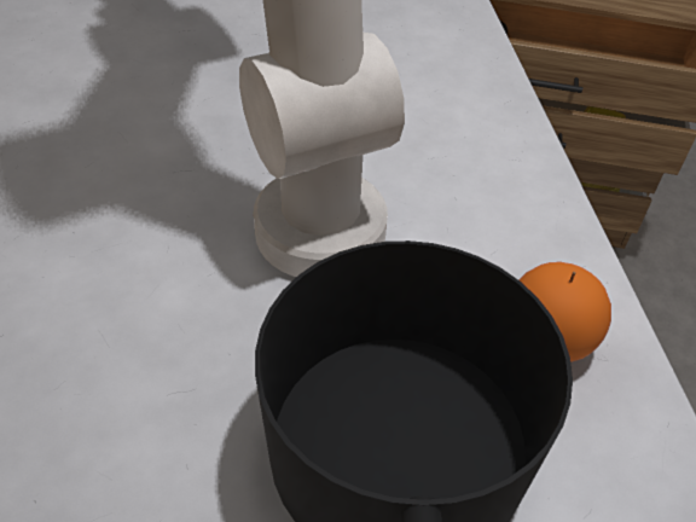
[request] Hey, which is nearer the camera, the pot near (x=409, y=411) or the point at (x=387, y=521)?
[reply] point at (x=387, y=521)
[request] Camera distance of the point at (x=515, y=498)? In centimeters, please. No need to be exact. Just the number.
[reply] 44
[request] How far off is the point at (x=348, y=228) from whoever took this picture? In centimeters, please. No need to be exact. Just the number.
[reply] 64
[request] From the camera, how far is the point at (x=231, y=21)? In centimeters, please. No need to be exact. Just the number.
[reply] 93
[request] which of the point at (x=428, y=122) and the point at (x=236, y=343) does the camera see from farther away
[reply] point at (x=428, y=122)
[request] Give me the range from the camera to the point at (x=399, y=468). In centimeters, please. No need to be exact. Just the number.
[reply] 52
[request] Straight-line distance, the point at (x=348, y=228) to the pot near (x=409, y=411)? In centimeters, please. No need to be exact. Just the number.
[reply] 17
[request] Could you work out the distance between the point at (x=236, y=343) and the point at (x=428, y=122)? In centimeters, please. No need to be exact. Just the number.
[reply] 35
